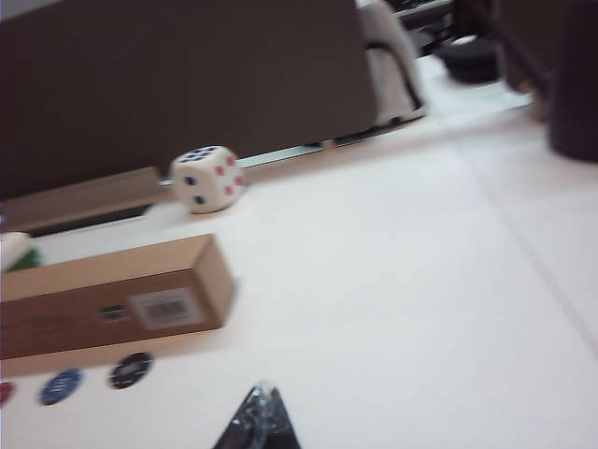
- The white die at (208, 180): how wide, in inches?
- Looks like 4.3 inches.
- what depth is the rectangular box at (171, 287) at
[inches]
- Estimated at 14.8 inches.
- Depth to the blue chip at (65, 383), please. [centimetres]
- Somewhere near 38.1 centimetres.
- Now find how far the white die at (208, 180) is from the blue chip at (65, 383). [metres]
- It comes to 0.325 metres.
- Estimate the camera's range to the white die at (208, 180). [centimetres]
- 62.2 centimetres from the camera.
